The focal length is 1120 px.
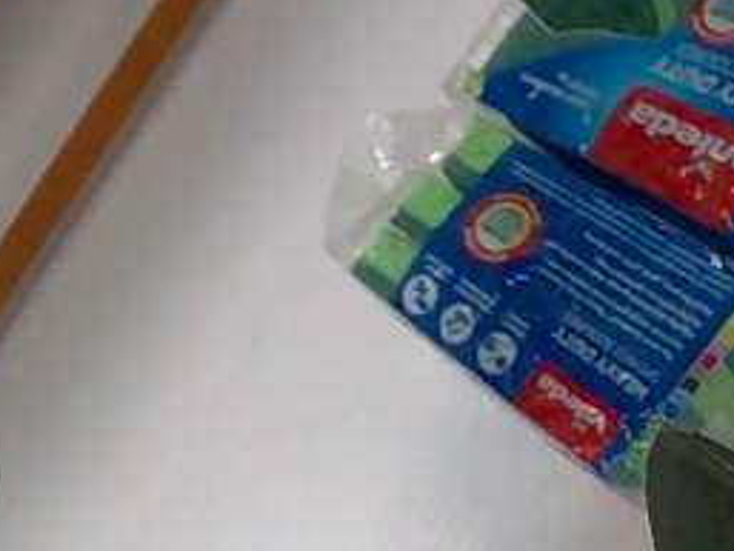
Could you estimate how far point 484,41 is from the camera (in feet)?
1.23

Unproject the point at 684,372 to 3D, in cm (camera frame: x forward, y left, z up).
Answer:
(27.7, -7.8, -2.4)

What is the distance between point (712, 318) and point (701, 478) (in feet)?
0.51

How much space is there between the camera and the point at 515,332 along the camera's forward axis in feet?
1.01

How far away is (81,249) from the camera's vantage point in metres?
0.54

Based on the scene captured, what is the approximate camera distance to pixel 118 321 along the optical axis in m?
0.50

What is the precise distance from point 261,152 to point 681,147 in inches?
8.99

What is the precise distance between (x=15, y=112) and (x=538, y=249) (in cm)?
36.4

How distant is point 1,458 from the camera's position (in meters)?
0.51

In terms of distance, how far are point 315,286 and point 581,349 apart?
0.571 feet

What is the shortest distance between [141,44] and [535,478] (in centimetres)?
29.4

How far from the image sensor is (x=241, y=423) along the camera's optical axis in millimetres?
442

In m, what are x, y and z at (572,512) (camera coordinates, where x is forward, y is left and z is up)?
(0.357, -0.065, -0.076)

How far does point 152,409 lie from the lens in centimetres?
47.1

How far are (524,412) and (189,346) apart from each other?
21.1cm

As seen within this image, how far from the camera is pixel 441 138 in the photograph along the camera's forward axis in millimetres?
356

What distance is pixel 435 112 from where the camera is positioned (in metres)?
0.36

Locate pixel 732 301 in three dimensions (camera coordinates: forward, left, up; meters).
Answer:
(0.278, -0.090, -0.006)
